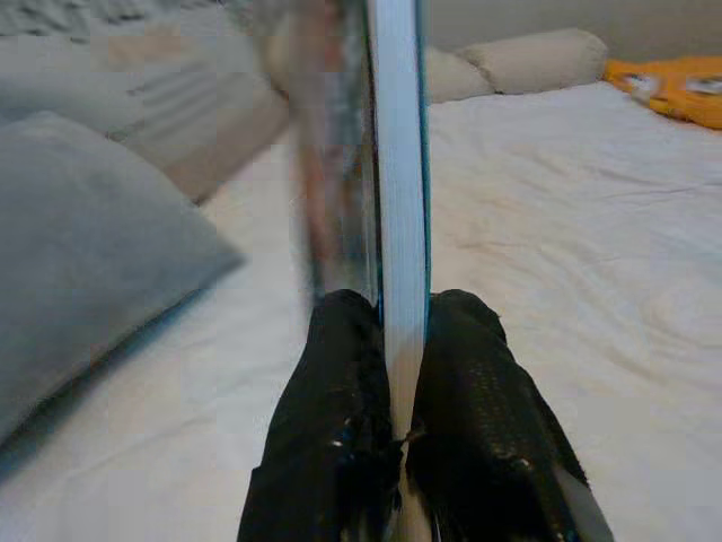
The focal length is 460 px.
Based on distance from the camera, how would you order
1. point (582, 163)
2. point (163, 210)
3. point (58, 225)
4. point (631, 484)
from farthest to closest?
point (582, 163), point (163, 210), point (58, 225), point (631, 484)

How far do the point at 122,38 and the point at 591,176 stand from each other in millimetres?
657

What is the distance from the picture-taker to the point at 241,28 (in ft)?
3.034

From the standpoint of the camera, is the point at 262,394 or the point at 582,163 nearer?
the point at 262,394

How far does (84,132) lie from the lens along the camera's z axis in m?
0.443

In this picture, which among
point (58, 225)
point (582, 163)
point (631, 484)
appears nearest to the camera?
point (631, 484)

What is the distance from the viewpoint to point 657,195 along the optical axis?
21.81 inches

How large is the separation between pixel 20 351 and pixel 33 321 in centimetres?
2.1

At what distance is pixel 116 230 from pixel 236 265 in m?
0.146

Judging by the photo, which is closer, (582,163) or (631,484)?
(631,484)

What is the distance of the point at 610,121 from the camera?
79.6 centimetres

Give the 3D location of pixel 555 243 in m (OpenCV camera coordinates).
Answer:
(0.210, -0.027, 0.498)

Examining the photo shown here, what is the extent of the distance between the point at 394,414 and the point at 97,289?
355 mm

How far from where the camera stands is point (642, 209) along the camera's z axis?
53.3cm

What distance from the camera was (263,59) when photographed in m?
0.981

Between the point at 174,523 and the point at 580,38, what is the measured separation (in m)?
1.140

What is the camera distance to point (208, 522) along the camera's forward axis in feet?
0.906

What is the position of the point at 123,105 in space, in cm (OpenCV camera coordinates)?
(-30.4, -20.7, 58.1)

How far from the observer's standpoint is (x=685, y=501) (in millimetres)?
261

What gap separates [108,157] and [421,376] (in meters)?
0.449

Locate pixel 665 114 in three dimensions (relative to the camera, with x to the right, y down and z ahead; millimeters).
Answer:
(518, -263, 784)

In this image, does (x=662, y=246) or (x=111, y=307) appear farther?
(x=662, y=246)

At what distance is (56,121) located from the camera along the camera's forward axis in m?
0.442
